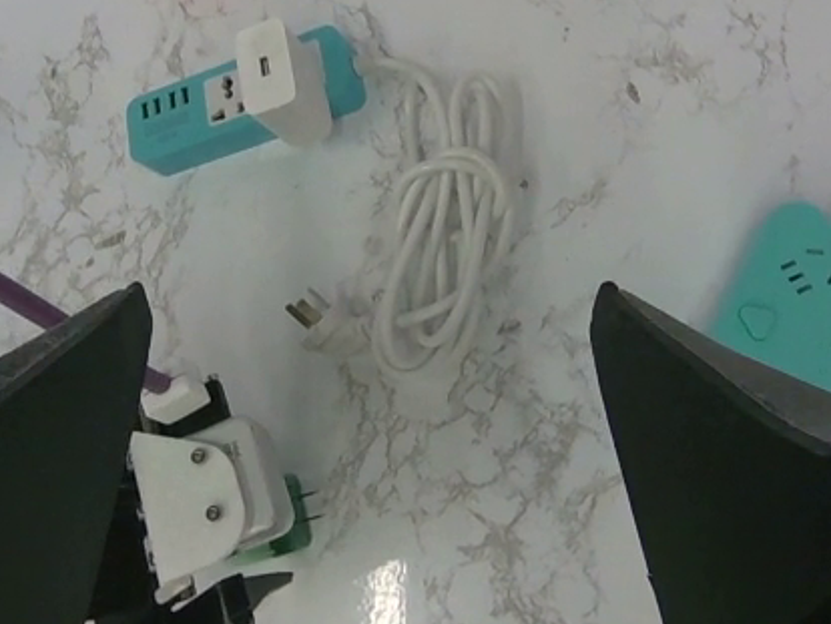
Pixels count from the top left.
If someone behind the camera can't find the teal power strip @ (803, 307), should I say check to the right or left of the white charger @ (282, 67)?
Right
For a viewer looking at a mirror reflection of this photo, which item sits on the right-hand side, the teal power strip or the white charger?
The white charger
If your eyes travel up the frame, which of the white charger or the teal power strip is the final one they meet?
The white charger
